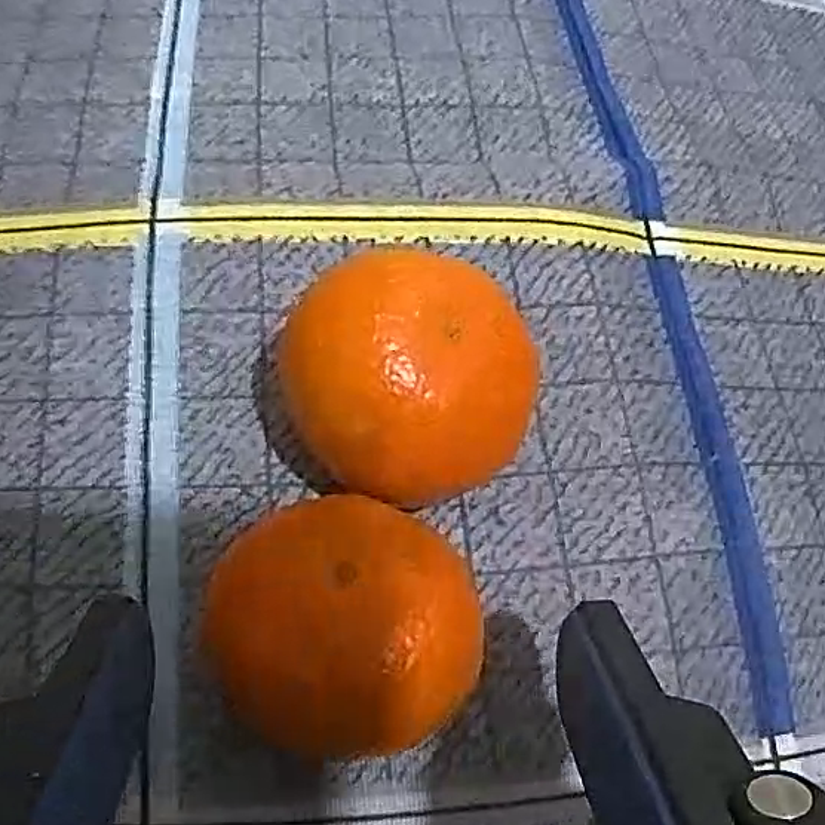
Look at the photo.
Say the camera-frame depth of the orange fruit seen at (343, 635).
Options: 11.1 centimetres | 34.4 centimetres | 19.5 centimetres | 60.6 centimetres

11.1 centimetres

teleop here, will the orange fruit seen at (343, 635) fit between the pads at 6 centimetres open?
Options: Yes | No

Yes

